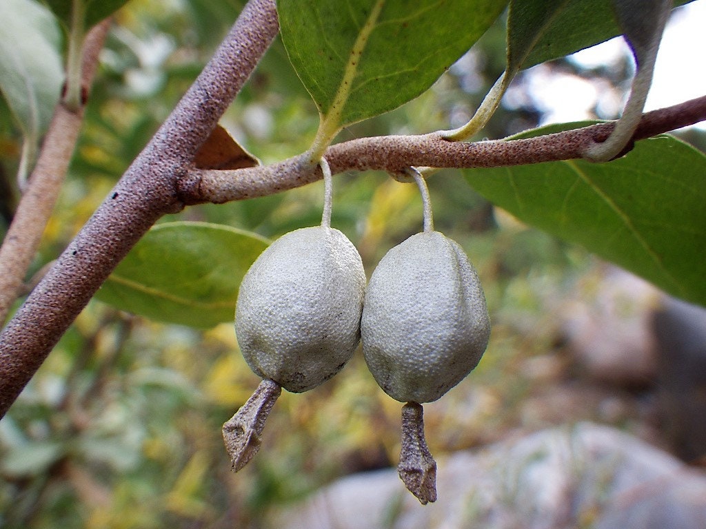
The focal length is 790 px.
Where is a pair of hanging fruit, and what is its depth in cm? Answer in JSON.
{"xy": [333, 321], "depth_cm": 5.1}
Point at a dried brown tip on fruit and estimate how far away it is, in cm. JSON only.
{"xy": [416, 456], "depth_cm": 5.1}
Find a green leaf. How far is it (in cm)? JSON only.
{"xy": [183, 273], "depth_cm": 7.2}
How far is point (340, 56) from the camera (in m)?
0.052
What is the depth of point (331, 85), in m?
0.054
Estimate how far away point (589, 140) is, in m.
0.049
